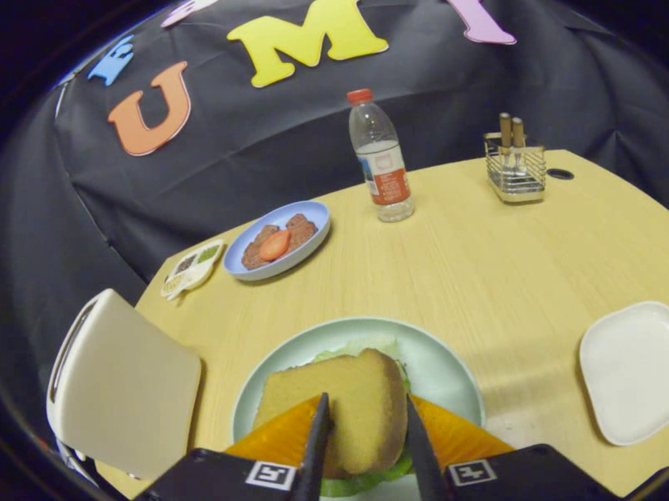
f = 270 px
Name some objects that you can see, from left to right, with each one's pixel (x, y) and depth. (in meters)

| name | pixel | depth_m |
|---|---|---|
| brown meat patty | [251, 259] | 0.424 |
| red tomato slice | [276, 244] | 0.417 |
| brown meat patty | [301, 232] | 0.436 |
| blue plate | [317, 212] | 0.472 |
| clear plastic bottle | [374, 138] | 0.308 |

